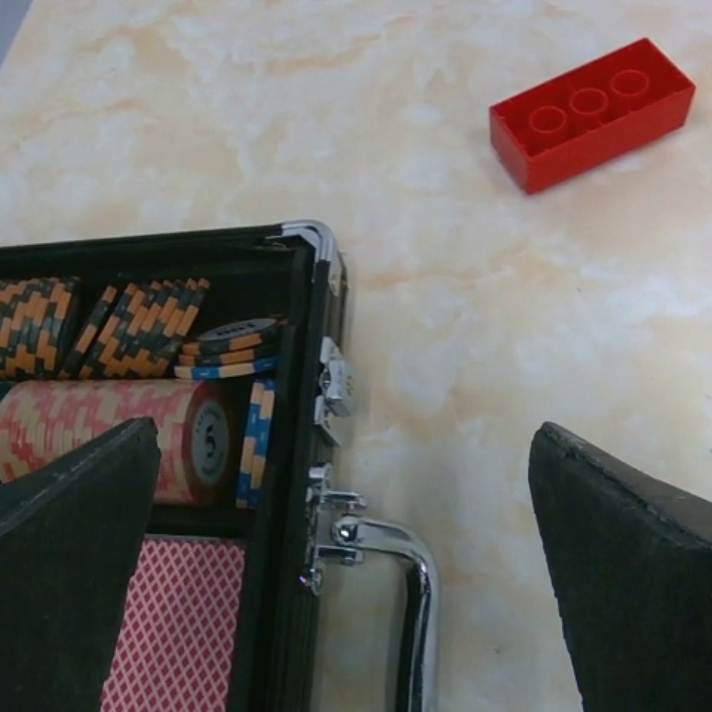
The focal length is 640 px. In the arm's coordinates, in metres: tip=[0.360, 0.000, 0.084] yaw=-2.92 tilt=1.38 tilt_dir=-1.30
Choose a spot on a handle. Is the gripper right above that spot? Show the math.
Handle: pixel (367, 534)
Going straight down, the gripper lands at: (385, 515)
Offset right in the image ≈ -0.001 m
Offset up in the image ≈ -0.012 m
Image right, in the arm's axes = (cos(yaw), sin(yaw)) = (cos(-2.92), sin(-2.92)) = (-0.976, -0.220)
Image up, in the arm's axes = (-sin(yaw), cos(yaw)) = (0.220, -0.976)
Move = offset right × image right + offset up × image up = -0.001 × (-0.976, -0.220) + (-0.012) × (0.220, -0.976) = (-0.002, 0.012) m
Target = tip + move = (0.360, 0.000) + (-0.002, 0.012) = (0.358, 0.012) m
Distance to move = √((-0.002)² + 0.012²) = 0.012 m
Lined up (within 0.02 m)? 0.012 < 0.02, so yes
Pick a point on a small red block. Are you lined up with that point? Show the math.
Small red block: pixel (586, 117)
Going straight down, the gripper lands at: (385, 515)
Offset right in the image ≈ 0.083 m
Offset up in the image ≈ 0.132 m
Image right, in the arm's axes = (cos(yaw), sin(yaw)) = (cos(-2.92), sin(-2.92)) = (-0.976, -0.220)
Image up, in the arm's axes = (-sin(yaw), cos(yaw)) = (0.220, -0.976)
Move = offset right × image right + offset up × image up = 0.083 × (-0.976, -0.220) + 0.132 × (0.220, -0.976) = (-0.052, -0.147) m
Target = tip + move = (0.360, 0.000) + (-0.052, -0.147) = (0.308, -0.147) m
Distance to move = √((-0.052)² + (-0.147)²) = 0.156 m
Lined up (within 0.02 m)? 0.156 ≥ 0.02, so no
